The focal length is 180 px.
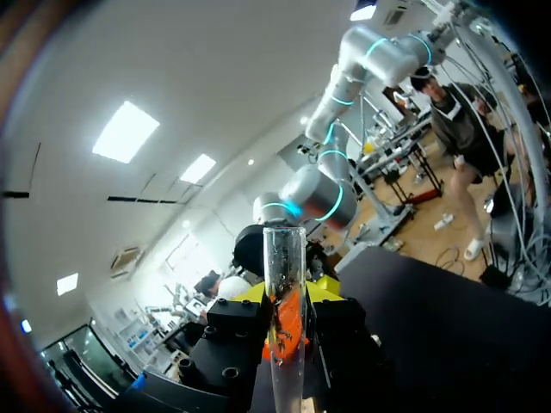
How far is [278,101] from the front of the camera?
2872 millimetres

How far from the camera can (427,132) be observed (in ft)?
11.391

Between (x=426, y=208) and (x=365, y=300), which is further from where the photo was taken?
(x=426, y=208)

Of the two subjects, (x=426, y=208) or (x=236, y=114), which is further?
(x=236, y=114)

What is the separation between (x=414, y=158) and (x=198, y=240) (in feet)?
19.347

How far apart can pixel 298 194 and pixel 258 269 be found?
19.4cm

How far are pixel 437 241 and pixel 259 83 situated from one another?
112.78 inches

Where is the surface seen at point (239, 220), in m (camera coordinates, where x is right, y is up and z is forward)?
(-1.287, -0.151, 5.152)

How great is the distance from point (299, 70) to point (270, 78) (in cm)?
61.6

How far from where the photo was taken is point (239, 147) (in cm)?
351.0

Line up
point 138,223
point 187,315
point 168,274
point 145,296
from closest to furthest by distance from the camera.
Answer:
point 187,315, point 138,223, point 145,296, point 168,274

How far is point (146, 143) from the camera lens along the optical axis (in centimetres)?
149.6

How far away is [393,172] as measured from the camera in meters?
3.446

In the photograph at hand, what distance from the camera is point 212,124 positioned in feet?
7.253

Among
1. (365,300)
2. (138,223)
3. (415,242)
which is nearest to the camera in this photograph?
(365,300)

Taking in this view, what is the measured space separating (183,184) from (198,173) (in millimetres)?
342

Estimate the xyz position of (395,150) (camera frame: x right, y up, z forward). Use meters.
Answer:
(1.403, 0.828, 1.903)

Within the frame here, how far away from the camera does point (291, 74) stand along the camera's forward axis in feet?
7.609

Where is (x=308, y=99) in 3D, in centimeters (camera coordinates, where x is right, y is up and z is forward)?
(55.6, 269.7, 360.6)

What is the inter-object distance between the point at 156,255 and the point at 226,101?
168.28 inches

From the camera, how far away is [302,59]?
208.1 centimetres

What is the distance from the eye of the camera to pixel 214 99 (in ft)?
5.916

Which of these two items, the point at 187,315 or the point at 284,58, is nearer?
the point at 284,58
